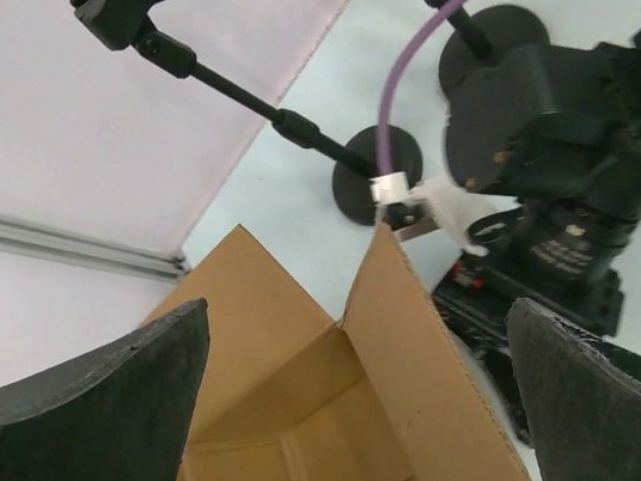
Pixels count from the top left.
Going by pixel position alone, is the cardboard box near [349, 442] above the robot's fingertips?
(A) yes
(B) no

(B) no

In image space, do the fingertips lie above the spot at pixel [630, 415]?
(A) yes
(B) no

(A) yes

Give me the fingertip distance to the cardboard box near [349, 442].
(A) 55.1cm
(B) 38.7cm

(B) 38.7cm

